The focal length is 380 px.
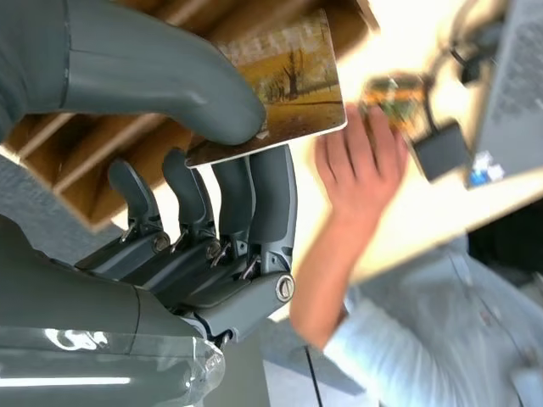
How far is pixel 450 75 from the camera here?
1.312 feet

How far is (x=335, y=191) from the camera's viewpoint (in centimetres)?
42.9

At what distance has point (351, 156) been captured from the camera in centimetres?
40.5

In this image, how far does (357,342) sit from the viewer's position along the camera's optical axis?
543 millimetres

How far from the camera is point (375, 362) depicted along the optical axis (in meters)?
0.539

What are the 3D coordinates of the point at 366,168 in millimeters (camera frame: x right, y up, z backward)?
(101, 38, -405)

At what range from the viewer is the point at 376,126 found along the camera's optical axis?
0.398 metres

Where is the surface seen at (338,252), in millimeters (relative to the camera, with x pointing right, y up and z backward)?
(85, -62, -480)

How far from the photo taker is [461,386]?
54.9 cm

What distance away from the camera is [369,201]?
16.85 inches

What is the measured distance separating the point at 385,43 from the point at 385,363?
0.426 metres

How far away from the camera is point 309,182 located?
0.459 m

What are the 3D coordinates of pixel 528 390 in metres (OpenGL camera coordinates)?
(0.374, -0.273, -0.541)

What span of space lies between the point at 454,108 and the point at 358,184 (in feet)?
0.472
